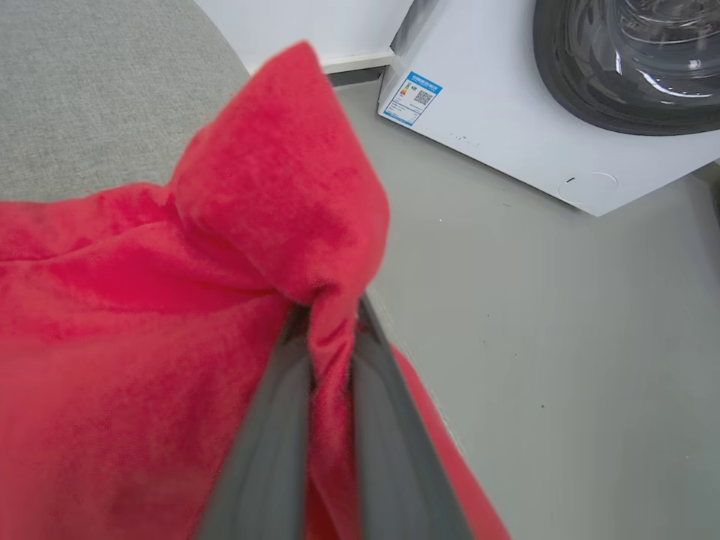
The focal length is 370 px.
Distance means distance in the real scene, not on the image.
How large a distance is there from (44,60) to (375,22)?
1.868ft

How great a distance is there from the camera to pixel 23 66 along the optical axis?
6.58 inches

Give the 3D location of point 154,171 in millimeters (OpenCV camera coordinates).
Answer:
(-104, -50, 177)

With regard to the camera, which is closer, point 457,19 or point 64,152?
point 64,152

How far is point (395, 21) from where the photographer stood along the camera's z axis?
641 millimetres

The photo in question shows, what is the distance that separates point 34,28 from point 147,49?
0.193 feet

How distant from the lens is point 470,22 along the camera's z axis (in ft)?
1.751

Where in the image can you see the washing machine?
(508, 119)

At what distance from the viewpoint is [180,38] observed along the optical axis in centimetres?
22.5

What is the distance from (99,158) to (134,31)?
0.104m

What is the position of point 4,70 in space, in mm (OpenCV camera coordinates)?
(-179, -101, 162)

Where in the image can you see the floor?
(561, 338)

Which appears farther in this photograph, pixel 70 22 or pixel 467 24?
pixel 467 24

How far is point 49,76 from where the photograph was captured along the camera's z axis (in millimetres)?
171

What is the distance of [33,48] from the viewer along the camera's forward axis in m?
0.174

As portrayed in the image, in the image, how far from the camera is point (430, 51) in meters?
0.568

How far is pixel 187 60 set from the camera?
21.8 centimetres

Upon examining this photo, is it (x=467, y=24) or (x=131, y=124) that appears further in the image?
(x=467, y=24)

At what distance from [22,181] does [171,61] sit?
116 millimetres
